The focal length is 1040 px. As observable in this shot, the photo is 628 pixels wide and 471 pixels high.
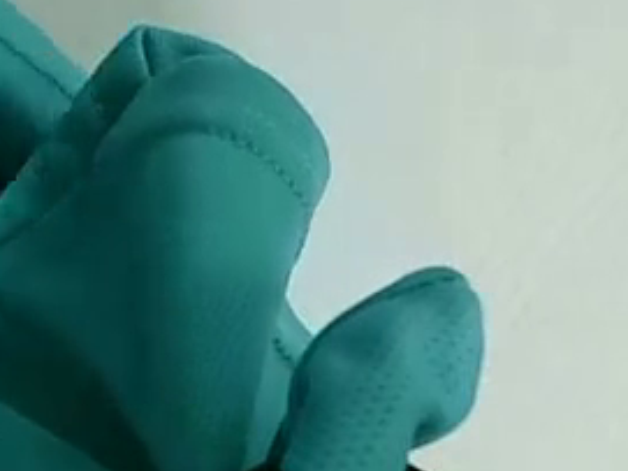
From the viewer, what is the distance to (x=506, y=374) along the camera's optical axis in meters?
0.280

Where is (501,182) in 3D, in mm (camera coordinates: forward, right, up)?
(280, 50, 14)

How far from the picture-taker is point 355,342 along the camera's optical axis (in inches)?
5.16

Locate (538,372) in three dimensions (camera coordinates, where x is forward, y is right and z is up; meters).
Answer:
(0.282, 0.062, -0.038)

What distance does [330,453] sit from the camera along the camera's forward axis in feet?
0.416

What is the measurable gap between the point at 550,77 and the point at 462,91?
26 millimetres

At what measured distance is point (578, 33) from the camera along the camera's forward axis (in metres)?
0.286

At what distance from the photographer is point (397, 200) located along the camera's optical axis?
0.894ft

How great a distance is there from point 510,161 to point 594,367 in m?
0.063

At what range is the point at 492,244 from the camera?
0.279m

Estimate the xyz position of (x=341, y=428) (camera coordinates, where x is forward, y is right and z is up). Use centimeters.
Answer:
(12.7, 0.3, -2.4)

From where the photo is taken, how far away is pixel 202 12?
26.1 centimetres

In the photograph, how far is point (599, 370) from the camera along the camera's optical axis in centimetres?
28.7

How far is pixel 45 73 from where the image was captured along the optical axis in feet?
0.717
